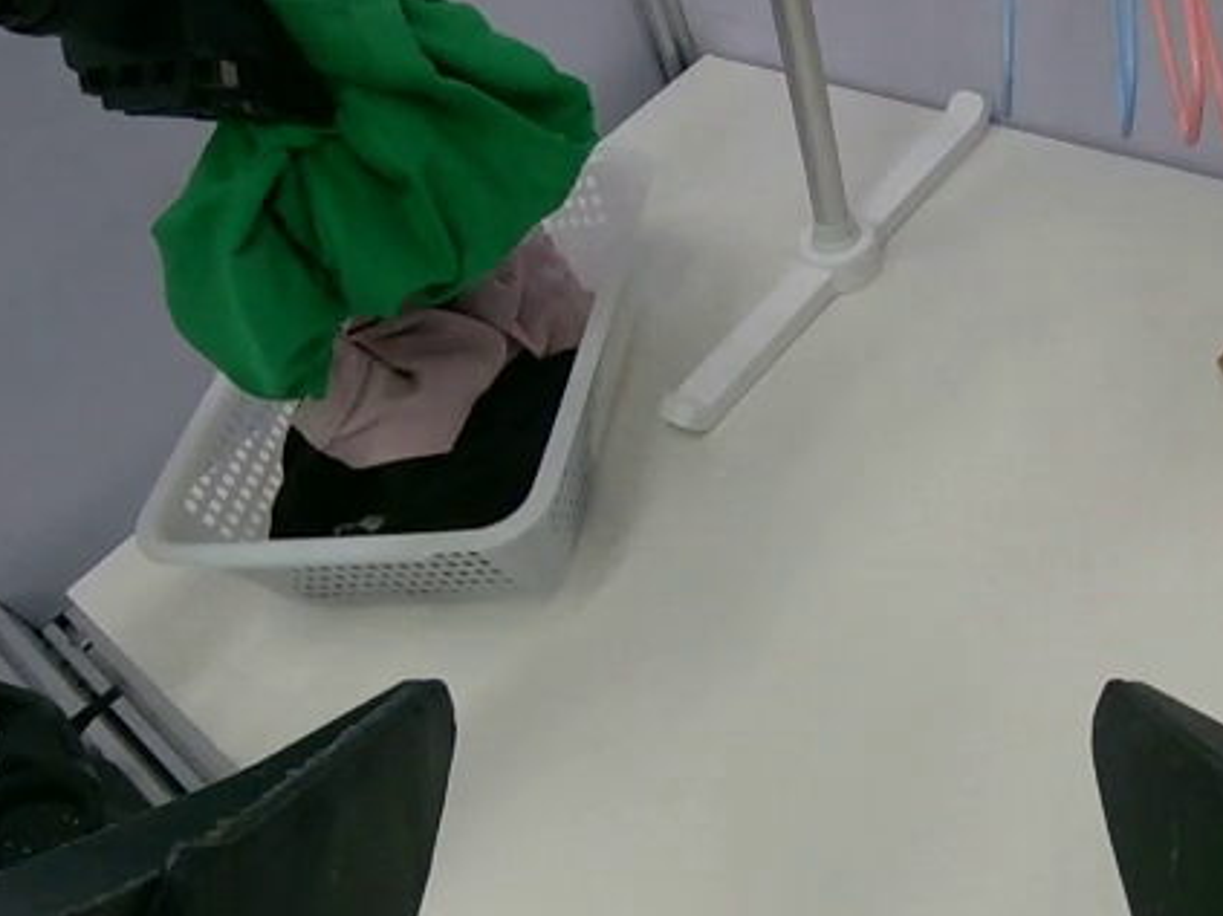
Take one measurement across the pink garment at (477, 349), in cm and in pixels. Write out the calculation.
Real size ≈ 19.2 cm
Opposite edges: (304, 438), (587, 293)
Size in pixels = sqrt((587 - 304)^2 + (438 - 293)^2) = 318 px
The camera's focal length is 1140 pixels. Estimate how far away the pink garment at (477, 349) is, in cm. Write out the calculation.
Depth = focal length * real size / size in pixels = 1140 * 19.2 / 318 = 68.8 cm
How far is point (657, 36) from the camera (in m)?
1.032
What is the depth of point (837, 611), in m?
0.637
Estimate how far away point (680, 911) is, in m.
0.552
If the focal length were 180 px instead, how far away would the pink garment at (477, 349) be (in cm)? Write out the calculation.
Depth = focal length * real size / size in pixels = 180 * 19.2 / 318 = 10.9 cm
